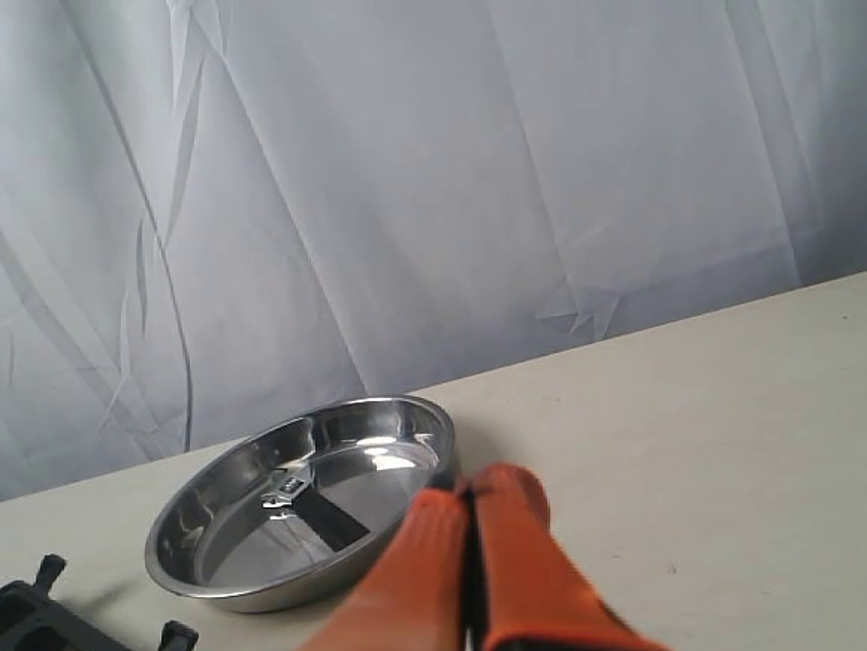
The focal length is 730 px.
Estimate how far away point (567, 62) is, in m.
0.657
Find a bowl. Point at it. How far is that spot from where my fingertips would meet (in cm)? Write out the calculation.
Where the fingertips would meet: pixel (473, 523), depth ≈ 12.0 cm
Bowl: pixel (296, 509), depth ≈ 57.4 cm
Ahead = object depth - fingertip depth = 57.4 - 12.0 = 45.4 cm
Right of the fingertips ≈ -13.9 cm
Down from the fingertips ≈ 11.0 cm
Total distance = √(ahead² + right² + down²) = √(45.4² + (-13.9)² + 11.0²) = 48.7 cm
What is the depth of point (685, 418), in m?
0.529
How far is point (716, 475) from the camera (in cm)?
46.2
